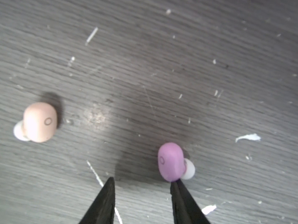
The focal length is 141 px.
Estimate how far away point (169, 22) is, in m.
0.07
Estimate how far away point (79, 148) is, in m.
0.10
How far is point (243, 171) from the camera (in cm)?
9.9
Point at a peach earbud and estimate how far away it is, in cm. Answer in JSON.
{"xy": [40, 121], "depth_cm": 7.7}
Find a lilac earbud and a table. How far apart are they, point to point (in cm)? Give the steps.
Lilac earbud: pixel (170, 161), depth ≈ 8.7 cm
Table: pixel (235, 41), depth ≈ 7.7 cm
Gap in the image plane ≈ 7.4 cm
Depth gap = 8.7 - 7.7 = 1.0 cm
Total distance = sqrt(gap in the image plane^2 + depth gap^2) = sqrt(7.4^2 + 1.0^2) = 7.5 cm
